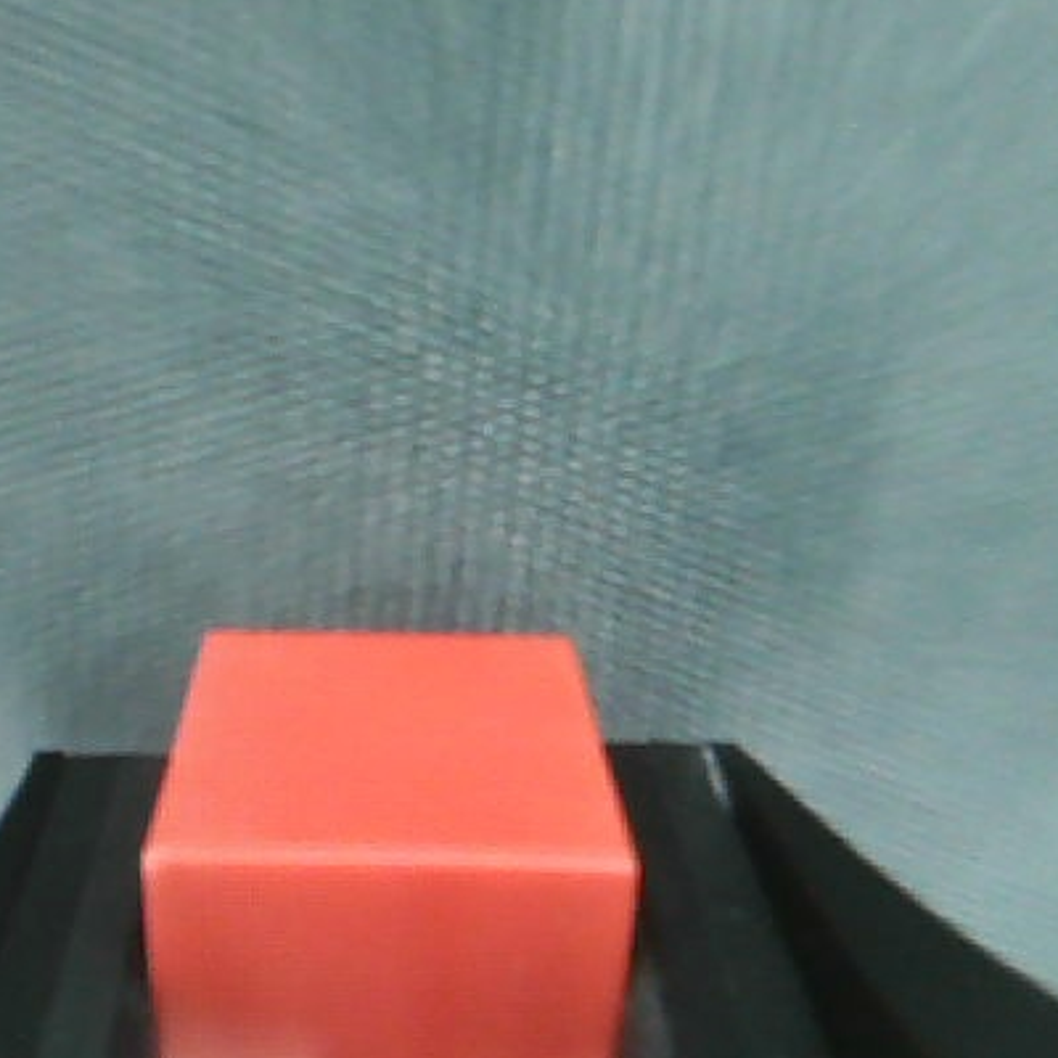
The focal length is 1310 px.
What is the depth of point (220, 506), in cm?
11.6
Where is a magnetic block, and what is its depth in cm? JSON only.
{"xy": [390, 876], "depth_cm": 8.3}
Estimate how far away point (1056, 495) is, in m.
0.114
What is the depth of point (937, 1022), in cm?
7.7
